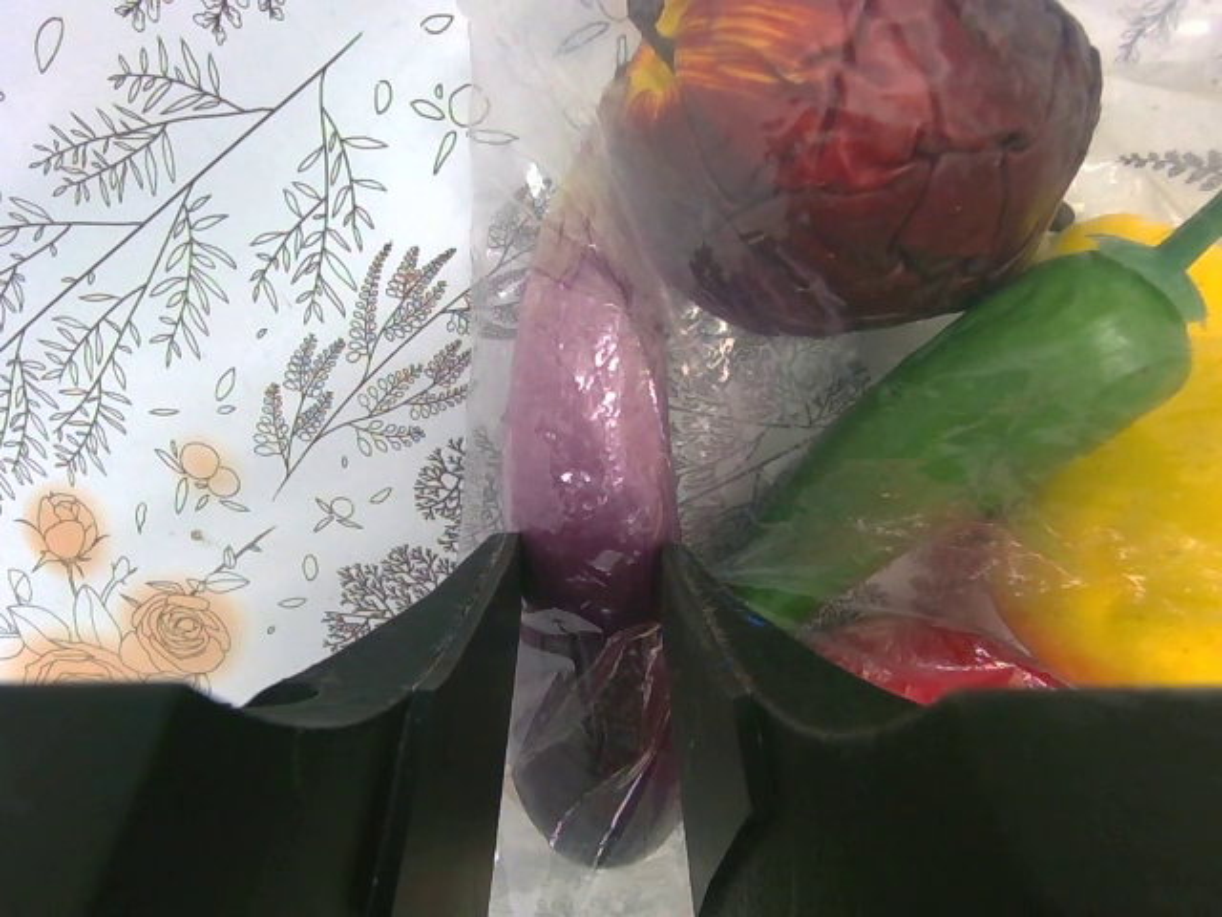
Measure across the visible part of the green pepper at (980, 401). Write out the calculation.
True size ≈ 2.8 cm
Opposite edges: (936, 339), (1040, 485)
Apparent size = √((1040 − 936)² + (485 − 339)²) = 179 px
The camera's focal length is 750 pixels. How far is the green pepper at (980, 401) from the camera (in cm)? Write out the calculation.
Distance from the camera = focal length × true size ÷ apparent size = 750 × 2.8 ÷ 179 = 11.7 cm
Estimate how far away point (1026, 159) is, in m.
0.10
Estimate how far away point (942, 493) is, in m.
0.12
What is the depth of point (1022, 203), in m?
0.10
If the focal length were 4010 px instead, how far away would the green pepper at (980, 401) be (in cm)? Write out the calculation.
Distance from the camera = focal length × true size ÷ apparent size = 4010 × 2.8 ÷ 179 = 62.7 cm
